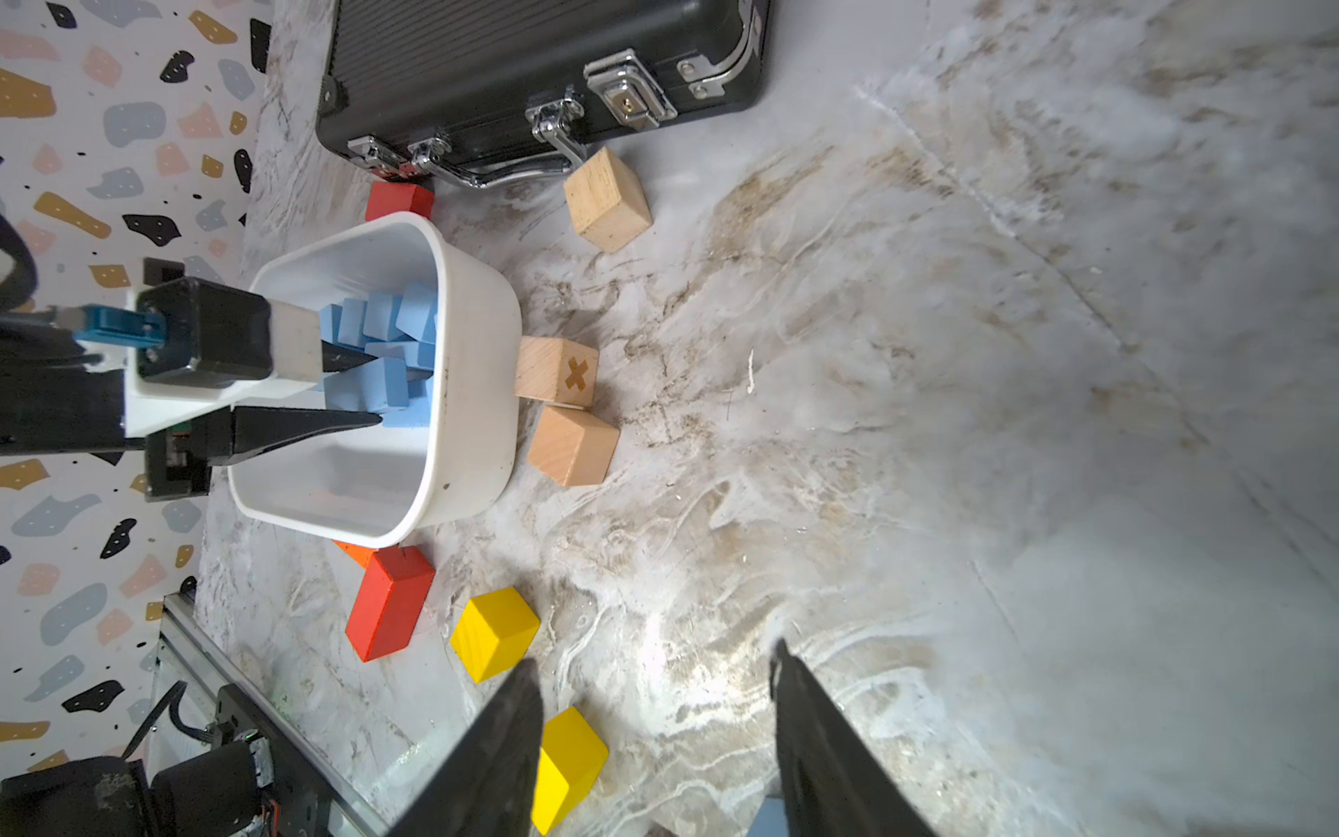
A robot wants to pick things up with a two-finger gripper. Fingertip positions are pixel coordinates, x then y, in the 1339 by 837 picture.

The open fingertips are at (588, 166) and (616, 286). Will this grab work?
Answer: No

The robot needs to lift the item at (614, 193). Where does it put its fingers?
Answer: [[582, 243], [660, 181]]

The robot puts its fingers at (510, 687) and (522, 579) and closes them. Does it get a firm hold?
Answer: Yes

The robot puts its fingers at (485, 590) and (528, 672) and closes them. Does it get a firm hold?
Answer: Yes

